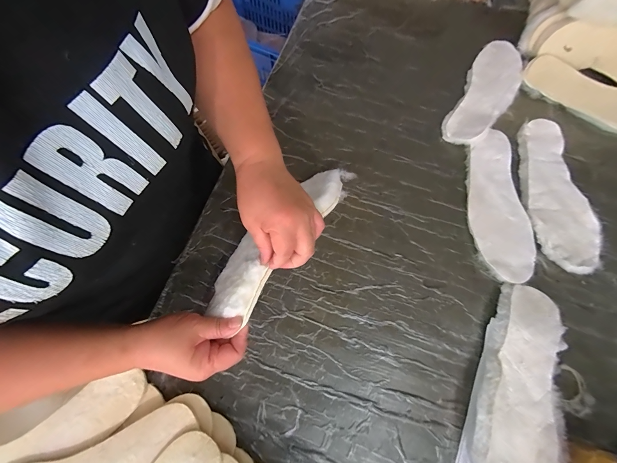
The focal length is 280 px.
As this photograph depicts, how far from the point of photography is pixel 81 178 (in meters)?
0.190

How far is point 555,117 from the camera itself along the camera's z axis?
52.5 cm

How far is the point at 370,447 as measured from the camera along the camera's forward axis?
0.346 metres

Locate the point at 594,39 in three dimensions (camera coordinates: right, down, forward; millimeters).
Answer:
(532, -357, 521)

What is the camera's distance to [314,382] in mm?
369

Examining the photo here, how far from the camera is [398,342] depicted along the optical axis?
1.285 ft

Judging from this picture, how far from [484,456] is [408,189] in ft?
1.196

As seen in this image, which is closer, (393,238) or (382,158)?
(393,238)

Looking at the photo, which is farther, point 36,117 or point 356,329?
point 356,329

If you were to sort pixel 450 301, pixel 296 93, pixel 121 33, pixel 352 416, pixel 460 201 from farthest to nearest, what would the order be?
1. pixel 296 93
2. pixel 460 201
3. pixel 450 301
4. pixel 352 416
5. pixel 121 33

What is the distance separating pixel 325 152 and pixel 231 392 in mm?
392

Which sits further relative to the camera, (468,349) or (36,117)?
(468,349)

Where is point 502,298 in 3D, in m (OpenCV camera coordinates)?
(0.276, 0.095, 0.399)

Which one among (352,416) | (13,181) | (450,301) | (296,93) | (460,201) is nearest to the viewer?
(13,181)

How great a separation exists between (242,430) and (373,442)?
0.534ft

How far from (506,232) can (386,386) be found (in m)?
0.298

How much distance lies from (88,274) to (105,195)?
0.066 meters

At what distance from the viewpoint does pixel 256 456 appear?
336mm

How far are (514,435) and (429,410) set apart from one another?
0.096 meters

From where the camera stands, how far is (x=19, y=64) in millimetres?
145

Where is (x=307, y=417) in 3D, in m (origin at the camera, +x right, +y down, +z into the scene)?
(-0.002, 0.235, 0.354)

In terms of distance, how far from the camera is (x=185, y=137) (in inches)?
9.57

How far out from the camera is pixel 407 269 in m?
0.429
